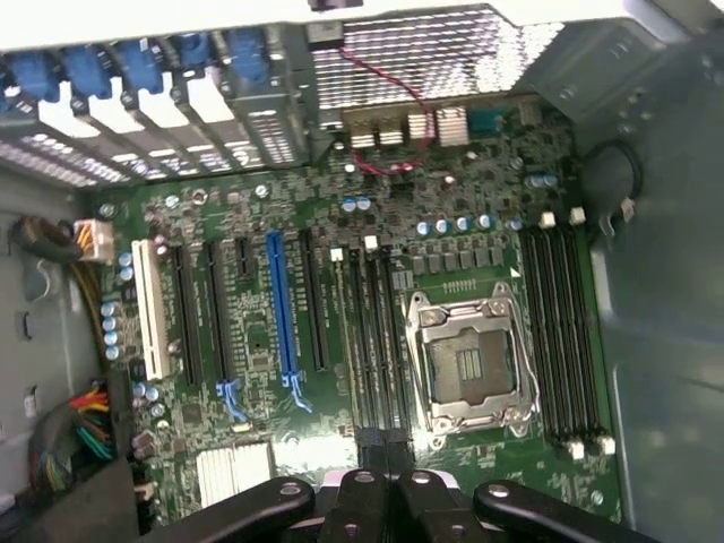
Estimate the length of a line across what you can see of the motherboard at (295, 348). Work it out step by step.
Physical span ~ 30.9 cm
Edge pixels: (129, 371), (595, 308)
Span in the image = sqrt((595 - 129)**2 + (371 - 308)**2) = 470 px
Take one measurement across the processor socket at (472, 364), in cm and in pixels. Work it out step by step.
Physical span ~ 8.3 cm
Edge pixels: (463, 302), (482, 428)
Span in the image = sqrt((482 - 463)**2 + (428 - 302)**2) = 127 px
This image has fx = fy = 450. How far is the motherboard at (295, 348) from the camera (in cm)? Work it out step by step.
Distance = focal length * physical span / span in the image = 450 * 30.9 / 470 = 29.6 cm
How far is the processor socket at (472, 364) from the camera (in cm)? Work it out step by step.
Distance = focal length * physical span / span in the image = 450 * 8.3 / 127 = 29.4 cm
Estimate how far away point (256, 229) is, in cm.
28.8
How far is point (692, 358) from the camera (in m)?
0.223
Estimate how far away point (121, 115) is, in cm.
19.0
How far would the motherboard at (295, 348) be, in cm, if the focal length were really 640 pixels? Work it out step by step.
Distance = focal length * physical span / span in the image = 640 * 30.9 / 470 = 42.1 cm
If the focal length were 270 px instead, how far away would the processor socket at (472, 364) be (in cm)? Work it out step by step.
Distance = focal length * physical span / span in the image = 270 * 8.3 / 127 = 17.6 cm
